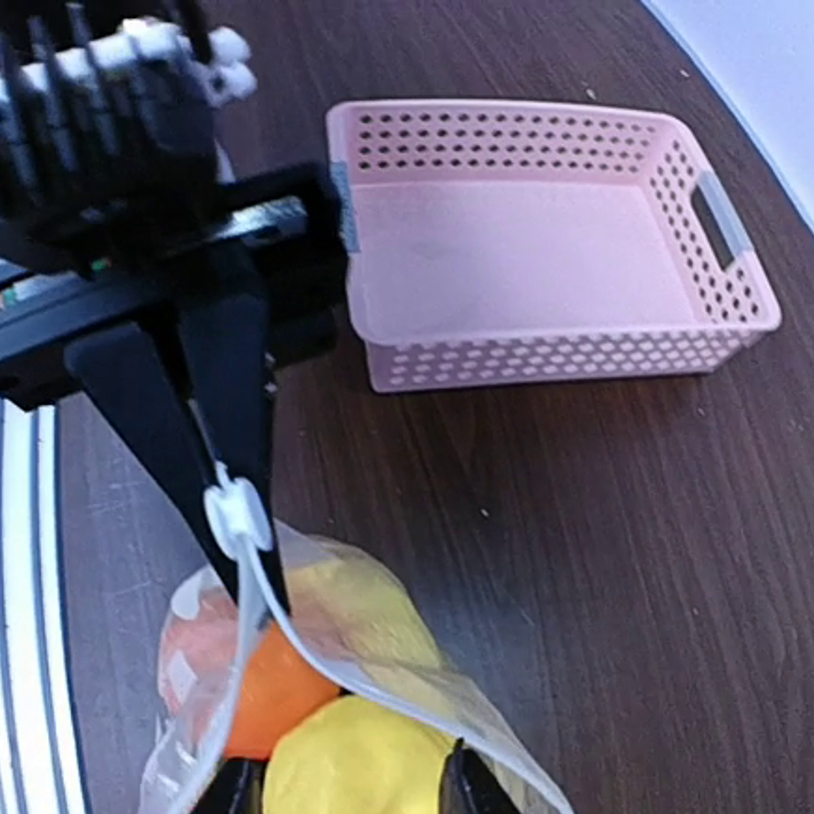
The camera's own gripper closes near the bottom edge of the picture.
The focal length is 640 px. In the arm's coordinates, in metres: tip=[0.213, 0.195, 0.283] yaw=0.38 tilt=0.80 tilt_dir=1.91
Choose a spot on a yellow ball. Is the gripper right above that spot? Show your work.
Yellow ball: at (351, 801)
Spot straight below the gripper: (339, 737)
Gap right in the image ≈ 0.004 m
Gap up in the image ≈ -0.021 m
Image right, in the arm's axes = (cos(yaw), sin(yaw)) = (cos(0.38), sin(0.38)) = (0.929, 0.371)
Image up, in the arm's axes = (-sin(yaw), cos(yaw)) = (-0.371, 0.929)
Move = gap right * image right + gap up * image up = 0.004 * (0.929, 0.371) + (-0.021) * (-0.371, 0.929) = (0.012, -0.018) m
Target = tip + move = (0.213, 0.195) + (0.012, -0.018) = (0.225, 0.177) m
Length of the move = sqrt(0.012^2 + (-0.018)^2) = 0.022 m
Lined up (within 0.02 m)? 0.022 >= 0.02, so no
